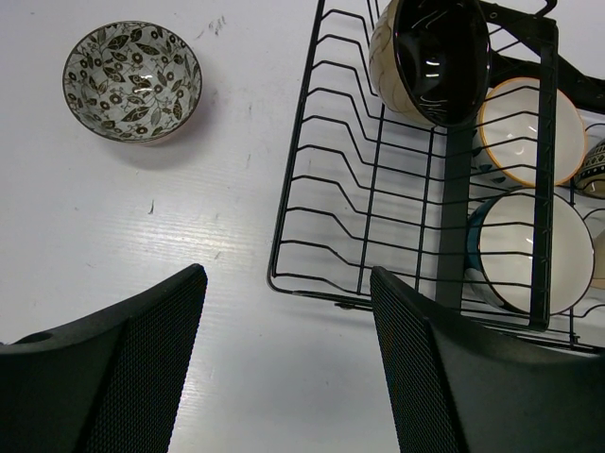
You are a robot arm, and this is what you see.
Range to the surface at (374, 406) in centimetres?
Answer:
36.1
What's the camera depth reading for the surface at (297, 69) in centimetres?
Answer:
41.1
hey which is further back, the surface at (78, 347) or the surface at (552, 294)
Answer:
surface at (552, 294)
Camera-to-surface at (181, 276) range in centimetres?
Answer:
12.7
Is the gap between the camera and the surface at (369, 327) smaller than 20 cm? True or false?
Answer:
False
What is the true 3D distance from the surface at (374, 406) to the surface at (78, 347) in centimetres?
Answer:
35.0
